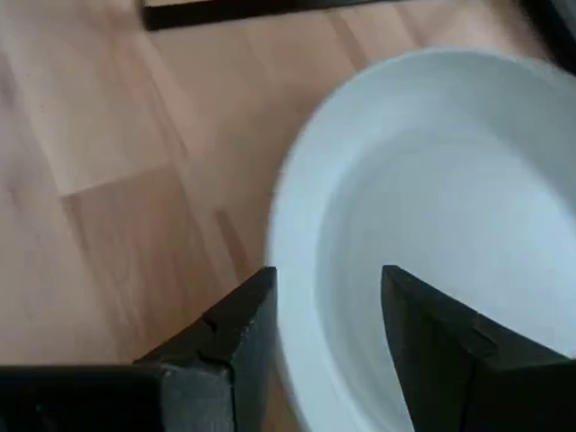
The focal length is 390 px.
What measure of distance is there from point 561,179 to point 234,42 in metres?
0.170

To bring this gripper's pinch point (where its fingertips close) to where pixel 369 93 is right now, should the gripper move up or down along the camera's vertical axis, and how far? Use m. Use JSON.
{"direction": "up", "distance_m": 0.070}

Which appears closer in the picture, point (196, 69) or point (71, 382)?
point (71, 382)

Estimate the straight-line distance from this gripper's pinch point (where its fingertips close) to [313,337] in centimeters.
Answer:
3.6

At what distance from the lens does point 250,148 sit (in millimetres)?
158

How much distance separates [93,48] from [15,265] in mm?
85

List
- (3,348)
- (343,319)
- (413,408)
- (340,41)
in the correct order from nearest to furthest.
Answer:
(413,408) < (3,348) < (343,319) < (340,41)

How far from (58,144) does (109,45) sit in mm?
46

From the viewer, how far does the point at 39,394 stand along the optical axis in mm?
36

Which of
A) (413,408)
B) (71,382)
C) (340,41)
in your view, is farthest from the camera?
(340,41)

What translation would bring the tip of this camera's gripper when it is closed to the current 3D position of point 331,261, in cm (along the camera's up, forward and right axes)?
(0.2, 4.1, 0.5)

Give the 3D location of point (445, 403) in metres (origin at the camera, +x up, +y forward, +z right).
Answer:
(-0.034, 0.069, 0.028)

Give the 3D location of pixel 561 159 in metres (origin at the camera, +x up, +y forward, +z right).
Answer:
(0.028, 0.189, 0.134)

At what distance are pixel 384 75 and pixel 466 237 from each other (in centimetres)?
7.9

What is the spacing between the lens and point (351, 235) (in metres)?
0.157

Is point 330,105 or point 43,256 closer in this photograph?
point 43,256

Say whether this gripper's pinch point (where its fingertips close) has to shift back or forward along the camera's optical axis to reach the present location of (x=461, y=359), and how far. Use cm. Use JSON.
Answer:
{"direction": "back", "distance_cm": 4.5}

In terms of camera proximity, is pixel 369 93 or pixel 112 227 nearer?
pixel 112 227

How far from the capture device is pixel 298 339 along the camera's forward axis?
0.433 feet

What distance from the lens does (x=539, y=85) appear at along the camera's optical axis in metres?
0.183

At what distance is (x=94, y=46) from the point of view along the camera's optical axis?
0.490 feet

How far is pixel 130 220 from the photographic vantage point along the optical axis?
0.135m

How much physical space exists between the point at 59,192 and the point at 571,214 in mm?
224

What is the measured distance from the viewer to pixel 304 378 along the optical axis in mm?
129

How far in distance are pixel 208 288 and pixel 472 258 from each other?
0.373 ft

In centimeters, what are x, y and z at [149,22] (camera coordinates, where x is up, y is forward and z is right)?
(8.0, 16.0, -5.7)

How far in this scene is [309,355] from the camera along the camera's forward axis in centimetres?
13.2
